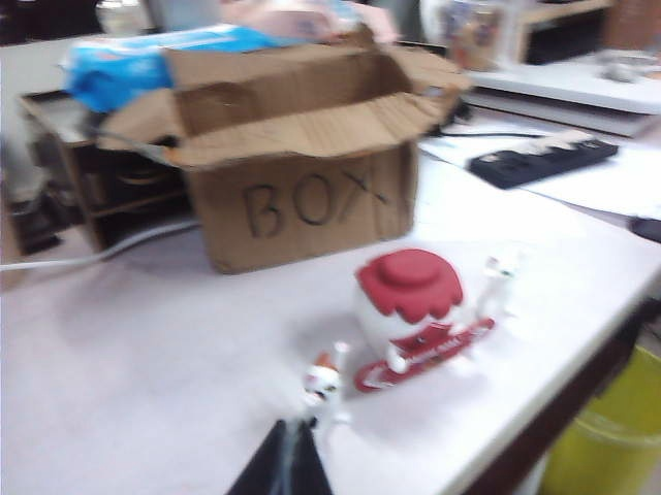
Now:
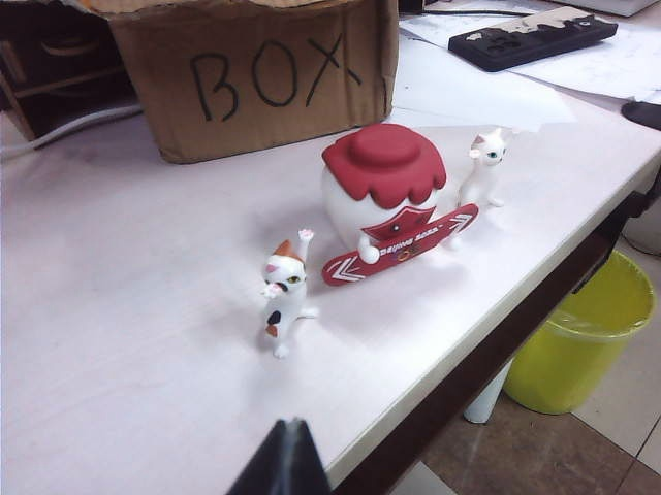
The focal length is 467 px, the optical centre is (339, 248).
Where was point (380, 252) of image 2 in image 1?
[406, 361]
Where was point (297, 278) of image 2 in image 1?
[334, 388]
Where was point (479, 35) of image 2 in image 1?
[493, 157]
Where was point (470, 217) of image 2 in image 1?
[486, 329]
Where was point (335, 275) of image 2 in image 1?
[366, 383]
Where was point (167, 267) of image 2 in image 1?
[215, 371]
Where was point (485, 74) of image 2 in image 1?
[500, 191]
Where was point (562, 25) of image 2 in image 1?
[569, 147]
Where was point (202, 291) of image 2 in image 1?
[246, 394]
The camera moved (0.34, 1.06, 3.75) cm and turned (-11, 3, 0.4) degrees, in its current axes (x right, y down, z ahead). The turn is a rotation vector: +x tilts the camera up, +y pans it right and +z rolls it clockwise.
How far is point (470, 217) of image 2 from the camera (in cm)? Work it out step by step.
In image 1: (486, 329)
Lens distortion: small
With the camera's turn undone = (486, 329) rotated by (11, -3, -0.4) degrees = (458, 237)
Shift in y = 237 - 217 = 20 px
Pixels from centre = 237 - 248 = -11 px
Depth = (focal length * move down - pixels from centre * move ahead) / shift = (467 * 1.06 - (-11) * 3.75) / 20 = (495.02 - (-41.25)) / 20 = 536.27 / 20 = 26.8 cm
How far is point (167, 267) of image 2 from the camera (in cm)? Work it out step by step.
In image 1: (215, 371)
Lens distortion: small
With the camera's turn undone = (215, 371) rotated by (11, -3, -0.4) degrees = (193, 281)
Shift in x = 193 - 167 = 26 px
Pixels from centre = 193 - 339 = -146 px
Depth = (focal length * move right - pixels from centre * move ahead) / shift = (467 * 0.34 - (-146) * 3.75) / 26 = (158.78 - (-547.5)) / 26 = 706.28 / 26 = 27.2 cm
